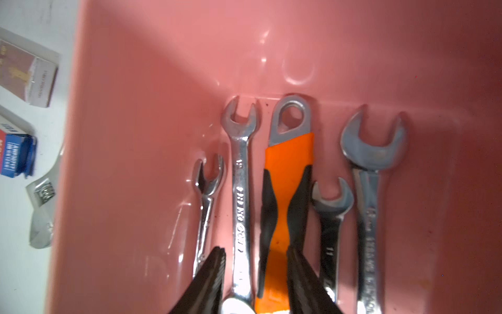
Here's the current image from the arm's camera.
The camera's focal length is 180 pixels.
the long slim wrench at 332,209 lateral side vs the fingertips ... right
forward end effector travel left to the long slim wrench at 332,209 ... 19 mm
